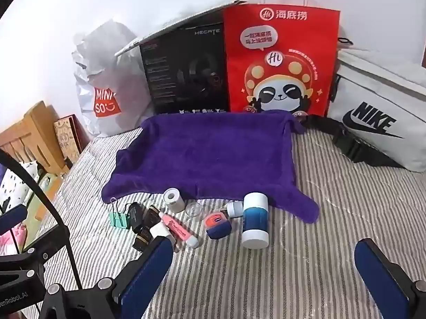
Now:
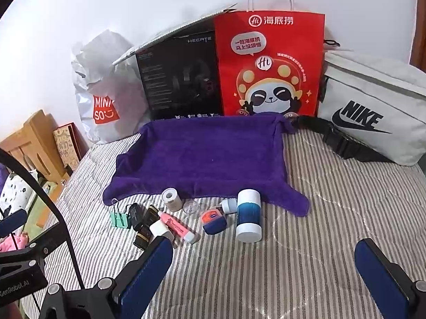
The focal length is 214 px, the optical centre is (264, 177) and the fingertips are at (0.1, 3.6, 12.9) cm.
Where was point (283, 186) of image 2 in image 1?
[292, 190]
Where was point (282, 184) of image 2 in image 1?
[290, 187]
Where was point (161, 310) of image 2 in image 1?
[161, 318]
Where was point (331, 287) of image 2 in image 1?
[339, 299]
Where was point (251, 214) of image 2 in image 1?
[257, 220]
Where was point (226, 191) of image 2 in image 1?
[231, 193]
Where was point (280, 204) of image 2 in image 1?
[287, 209]
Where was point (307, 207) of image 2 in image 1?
[316, 213]
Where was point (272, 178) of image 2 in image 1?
[280, 181]
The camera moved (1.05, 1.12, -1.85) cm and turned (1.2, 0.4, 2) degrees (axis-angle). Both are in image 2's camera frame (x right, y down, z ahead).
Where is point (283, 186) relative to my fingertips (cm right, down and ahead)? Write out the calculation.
Same point in image 1: (292, 190)
Lens distortion: small
With the camera's turn undone = (292, 190) rotated by (-1.2, -0.4, -2) degrees = (291, 194)
Parallax in x = 291 - 283 = 8 px, too small to triangulate
Depth ≈ 33.0 cm
Right of the camera ≈ 3.1 cm
Down from the camera ≈ 1.4 cm
Offset = (right, down, depth) - fingertips = (3.1, 1.4, 33.0) - (0.1, 3.6, 12.9) = (3.0, -2.2, 20.1) cm
Between the fingers? no
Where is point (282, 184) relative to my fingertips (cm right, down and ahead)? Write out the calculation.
Same point in image 1: (290, 187)
Lens distortion: small
With the camera's turn undone = (290, 187) rotated by (-1.2, -0.4, -2) degrees = (289, 191)
Parallax in x = 289 - 282 = 7 px, too small to triangulate
Depth ≈ 33.1 cm
Right of the camera = (x - centre x) · depth / focal length = (282 - 264) · 33.1 / 214 = 2.8 cm
Down from the camera = (y - centre y) · depth / focal length = (184 - 177) · 33.1 / 214 = 1.1 cm
Offset = (right, down, depth) - fingertips = (2.8, 1.1, 33.1) - (0.1, 3.6, 12.9) = (2.7, -2.5, 20.2) cm
Between the fingers? no
